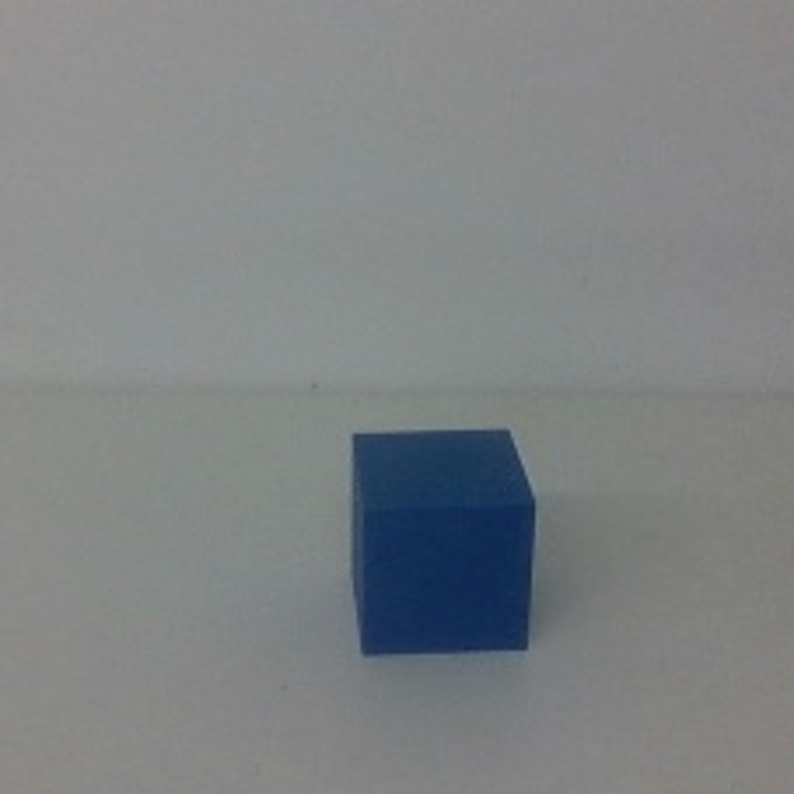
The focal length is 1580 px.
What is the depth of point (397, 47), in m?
0.58
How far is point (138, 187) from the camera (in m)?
0.60
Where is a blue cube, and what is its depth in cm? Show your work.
Position in the image: (442, 536)
Opposite edges: (441, 430), (446, 651)
Span in the image = √((446 − 441)² + (651 − 430)²) = 221 px
Physical span ≈ 6.6 cm
Distance from the camera = focal length × physical span / span in the image = 1580 × 6.6 / 221 = 47.2 cm
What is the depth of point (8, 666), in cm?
46.3
